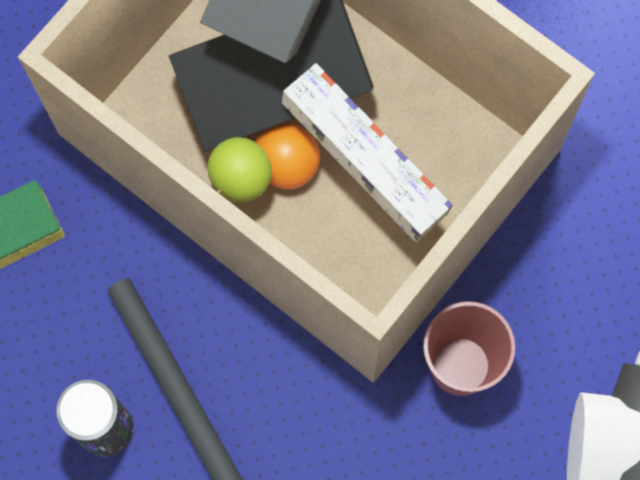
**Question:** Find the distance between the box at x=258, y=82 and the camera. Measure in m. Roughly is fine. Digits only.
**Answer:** 1.6

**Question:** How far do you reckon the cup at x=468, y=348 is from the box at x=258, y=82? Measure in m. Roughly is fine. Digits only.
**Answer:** 0.3

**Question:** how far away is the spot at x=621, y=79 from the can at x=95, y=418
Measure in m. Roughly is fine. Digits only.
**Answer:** 0.6

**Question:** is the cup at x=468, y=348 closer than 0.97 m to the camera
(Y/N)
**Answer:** N

